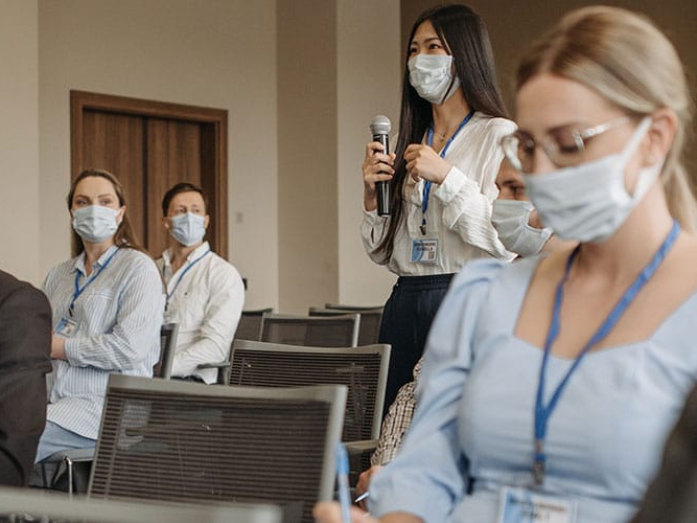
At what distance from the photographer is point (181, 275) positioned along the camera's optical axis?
588 centimetres

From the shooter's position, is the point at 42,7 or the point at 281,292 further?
the point at 281,292

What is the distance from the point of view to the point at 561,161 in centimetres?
163

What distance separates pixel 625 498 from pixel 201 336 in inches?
163

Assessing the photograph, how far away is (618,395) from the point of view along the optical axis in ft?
4.71

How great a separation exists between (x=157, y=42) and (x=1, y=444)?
7305 mm

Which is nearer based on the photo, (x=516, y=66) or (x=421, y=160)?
(x=516, y=66)

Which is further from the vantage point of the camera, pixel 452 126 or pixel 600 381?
pixel 452 126

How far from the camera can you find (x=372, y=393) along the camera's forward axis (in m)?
2.96

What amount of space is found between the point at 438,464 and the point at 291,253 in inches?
329

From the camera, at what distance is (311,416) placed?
7.08ft

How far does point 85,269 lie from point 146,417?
7.52ft

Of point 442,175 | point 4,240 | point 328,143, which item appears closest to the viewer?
point 442,175

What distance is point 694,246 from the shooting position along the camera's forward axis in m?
1.59

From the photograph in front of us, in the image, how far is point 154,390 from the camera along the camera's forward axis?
7.52ft

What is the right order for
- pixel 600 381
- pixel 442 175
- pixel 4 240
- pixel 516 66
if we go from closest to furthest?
pixel 600 381 → pixel 516 66 → pixel 442 175 → pixel 4 240

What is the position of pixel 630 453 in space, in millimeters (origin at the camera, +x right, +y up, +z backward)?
(311, -212, -1434)

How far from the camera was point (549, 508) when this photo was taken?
149 cm

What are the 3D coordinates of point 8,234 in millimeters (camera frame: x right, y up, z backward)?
(-2035, 160, -7655)

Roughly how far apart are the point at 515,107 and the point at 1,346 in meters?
1.13

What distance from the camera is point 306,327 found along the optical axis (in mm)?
4388

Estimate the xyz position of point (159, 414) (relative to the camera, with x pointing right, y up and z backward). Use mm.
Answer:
(-336, -272, -2281)

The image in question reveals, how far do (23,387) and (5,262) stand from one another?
5.55m
